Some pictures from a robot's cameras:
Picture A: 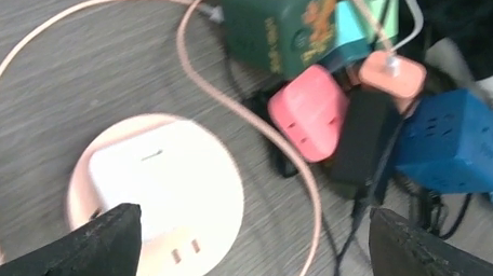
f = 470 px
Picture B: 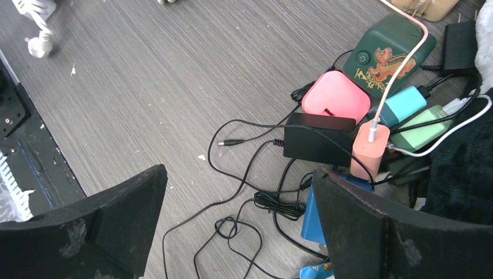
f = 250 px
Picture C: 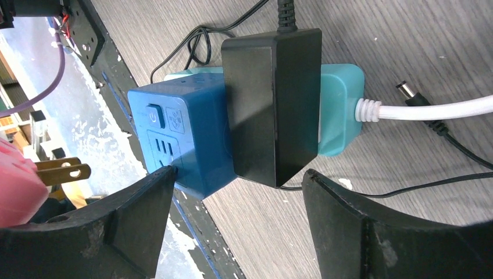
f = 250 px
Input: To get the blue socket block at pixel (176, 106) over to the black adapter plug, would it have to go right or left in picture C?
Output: right
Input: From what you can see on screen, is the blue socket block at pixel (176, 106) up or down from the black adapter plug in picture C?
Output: down
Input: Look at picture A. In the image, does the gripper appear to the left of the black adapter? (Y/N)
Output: Y
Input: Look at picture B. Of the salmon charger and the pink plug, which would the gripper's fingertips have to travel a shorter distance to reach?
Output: the salmon charger
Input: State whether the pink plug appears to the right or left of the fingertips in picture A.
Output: right
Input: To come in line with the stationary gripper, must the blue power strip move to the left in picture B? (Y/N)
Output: Y
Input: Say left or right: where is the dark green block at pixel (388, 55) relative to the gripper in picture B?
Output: right
